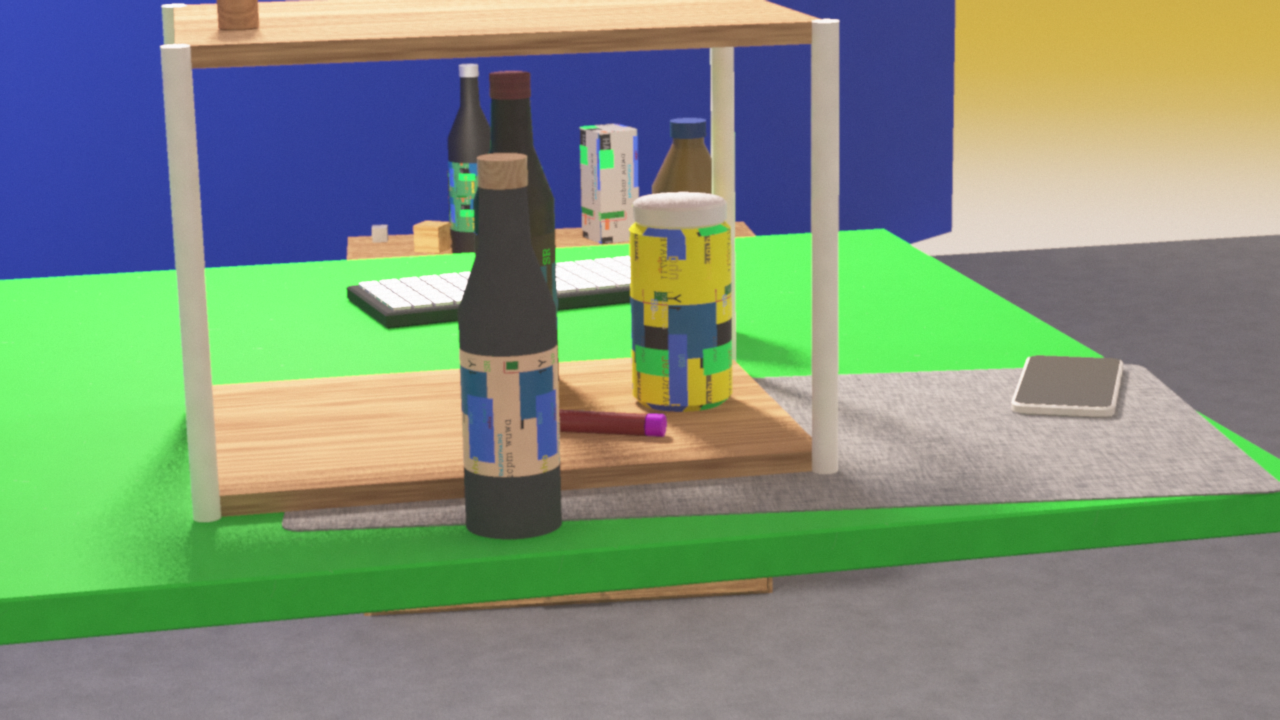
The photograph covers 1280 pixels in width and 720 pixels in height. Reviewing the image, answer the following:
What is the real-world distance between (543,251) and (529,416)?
313mm

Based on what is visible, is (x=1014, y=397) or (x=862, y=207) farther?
(x=862, y=207)

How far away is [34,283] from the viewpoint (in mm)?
2170

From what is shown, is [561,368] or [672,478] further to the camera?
[561,368]

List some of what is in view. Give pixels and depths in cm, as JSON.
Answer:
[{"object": "marker", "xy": [612, 423], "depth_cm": 155.7}, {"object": "jar", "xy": [681, 302], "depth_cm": 159.4}]

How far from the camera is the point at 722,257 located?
1.60 metres

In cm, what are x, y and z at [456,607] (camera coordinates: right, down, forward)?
(-29.7, 40.1, 369.0)

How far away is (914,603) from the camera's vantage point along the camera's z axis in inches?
145.58

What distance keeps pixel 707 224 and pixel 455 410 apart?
0.23m

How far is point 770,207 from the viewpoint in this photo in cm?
602.2

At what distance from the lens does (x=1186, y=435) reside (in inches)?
62.53

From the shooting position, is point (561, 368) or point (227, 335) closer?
point (561, 368)

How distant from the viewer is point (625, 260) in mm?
2140

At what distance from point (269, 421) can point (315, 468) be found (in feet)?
0.42

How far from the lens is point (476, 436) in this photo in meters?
1.39

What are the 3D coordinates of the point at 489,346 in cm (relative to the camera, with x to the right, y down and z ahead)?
(-9.0, -0.8, 136.6)

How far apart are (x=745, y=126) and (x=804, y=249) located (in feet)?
12.00

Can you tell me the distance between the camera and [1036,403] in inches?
64.81
